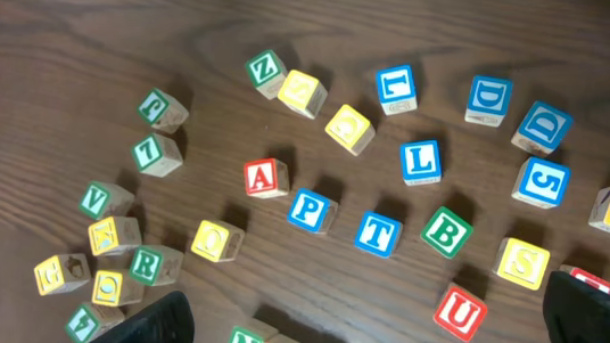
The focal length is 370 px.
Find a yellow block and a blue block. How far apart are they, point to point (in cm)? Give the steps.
Yellow block: at (525, 259), depth ≈ 26.9 cm
Blue block: at (378, 233), depth ≈ 29.5 cm
Gap across the image ≈ 10.7 cm
Depth gap = 29.5 − 26.9 = 2.6 cm
Straight-line distance = √(gap across the image² + depth gap²) = √(10.7² + 2.6²) = 11.0 cm
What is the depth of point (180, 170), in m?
0.380
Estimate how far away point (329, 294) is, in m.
0.326
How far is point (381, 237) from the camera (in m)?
0.294
